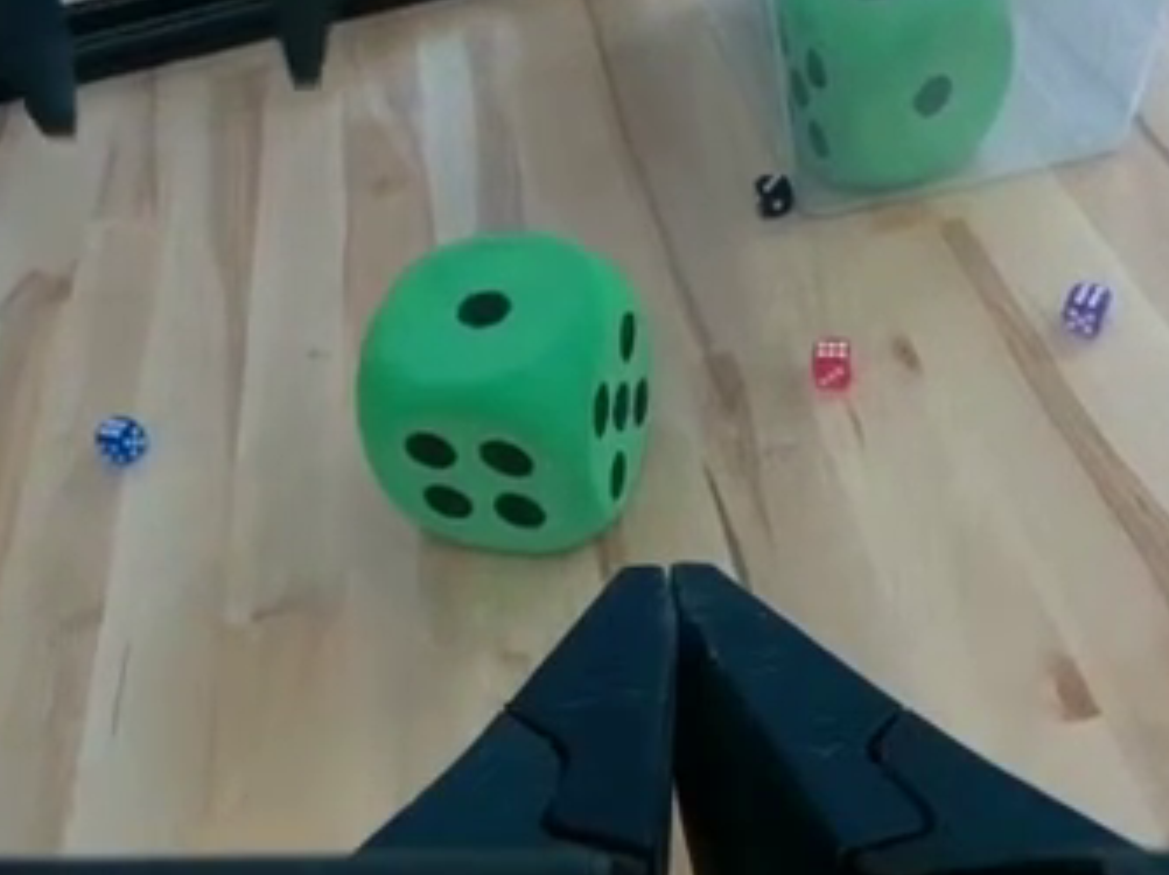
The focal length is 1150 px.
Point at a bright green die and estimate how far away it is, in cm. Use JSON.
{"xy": [509, 355], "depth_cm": 34.3}
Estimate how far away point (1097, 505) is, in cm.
36.5
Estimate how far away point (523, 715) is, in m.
0.07
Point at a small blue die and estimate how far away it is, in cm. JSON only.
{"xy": [120, 439], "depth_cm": 45.4}
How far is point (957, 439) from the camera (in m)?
0.39
